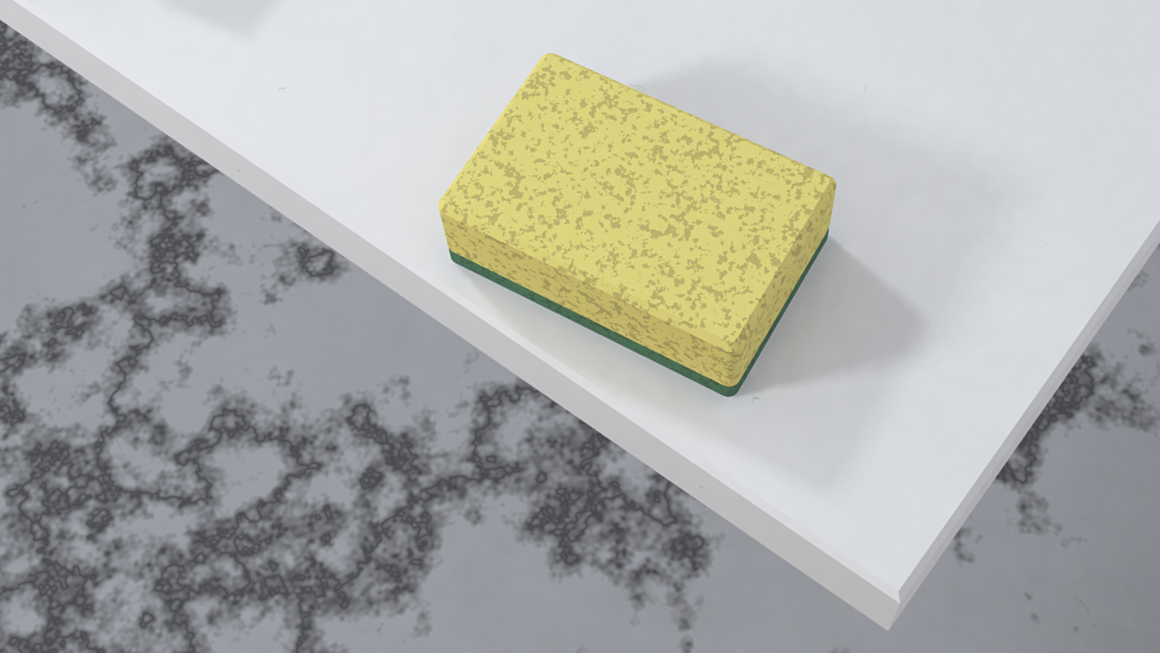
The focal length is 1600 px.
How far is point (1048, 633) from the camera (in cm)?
119.4
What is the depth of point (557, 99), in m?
0.467
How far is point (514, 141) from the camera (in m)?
0.461
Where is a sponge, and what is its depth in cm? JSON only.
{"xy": [638, 221], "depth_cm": 44.7}
